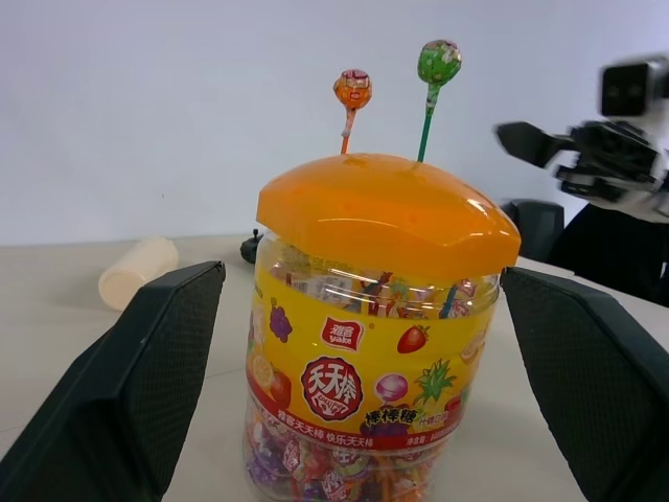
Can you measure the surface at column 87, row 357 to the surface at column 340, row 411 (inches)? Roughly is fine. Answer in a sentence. Measured in 3D, the distance from the surface at column 87, row 357 to the surface at column 340, row 411 is 5 inches.
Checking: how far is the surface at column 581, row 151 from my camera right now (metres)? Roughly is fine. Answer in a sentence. The camera is separated from the surface at column 581, row 151 by 0.30 metres.
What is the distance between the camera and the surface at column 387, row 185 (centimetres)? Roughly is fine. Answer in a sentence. The surface at column 387, row 185 has a depth from the camera of 17 centimetres.
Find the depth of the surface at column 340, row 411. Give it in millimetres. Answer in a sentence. The z-distance from the camera to the surface at column 340, row 411 is 178 millimetres.
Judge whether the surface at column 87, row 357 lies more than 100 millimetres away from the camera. No
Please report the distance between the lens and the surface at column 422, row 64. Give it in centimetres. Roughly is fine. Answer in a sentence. Measured from the camera, the surface at column 422, row 64 is 23 centimetres away.
